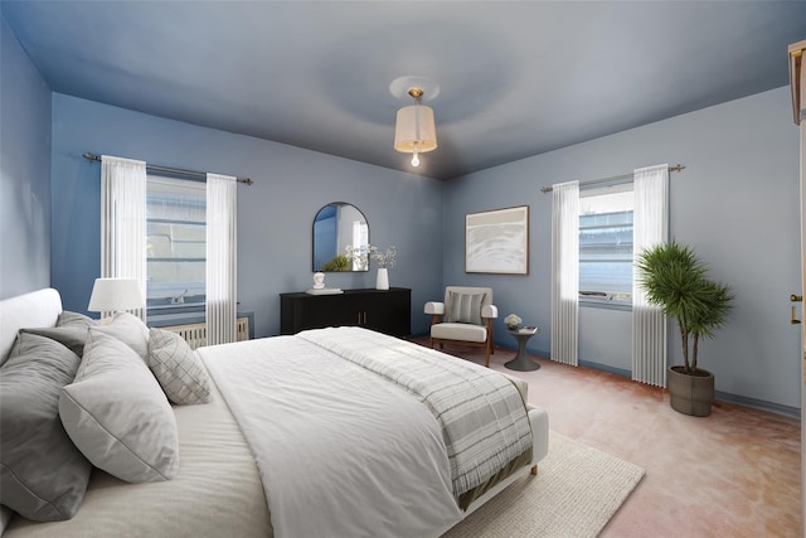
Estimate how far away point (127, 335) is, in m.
1.736
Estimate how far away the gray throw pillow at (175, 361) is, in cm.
158.8
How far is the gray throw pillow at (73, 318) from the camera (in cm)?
204.3
